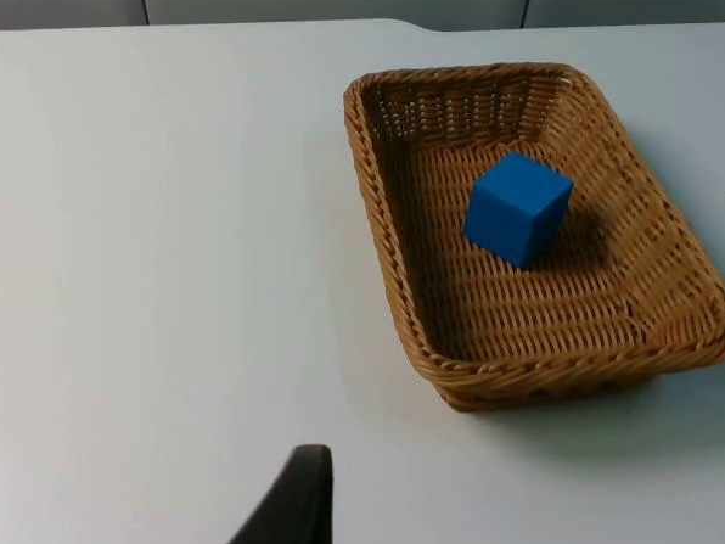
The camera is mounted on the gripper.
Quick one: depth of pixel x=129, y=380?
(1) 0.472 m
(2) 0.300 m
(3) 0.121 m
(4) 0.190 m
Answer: 1
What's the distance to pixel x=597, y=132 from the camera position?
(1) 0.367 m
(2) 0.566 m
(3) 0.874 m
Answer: 2
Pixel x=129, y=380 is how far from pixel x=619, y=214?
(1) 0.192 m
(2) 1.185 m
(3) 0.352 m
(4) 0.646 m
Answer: 3
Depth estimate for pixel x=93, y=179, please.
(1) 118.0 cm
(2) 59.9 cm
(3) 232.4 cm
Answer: 2
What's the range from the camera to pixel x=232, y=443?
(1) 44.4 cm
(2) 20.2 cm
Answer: 1
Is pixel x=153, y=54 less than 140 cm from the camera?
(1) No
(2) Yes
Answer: 2
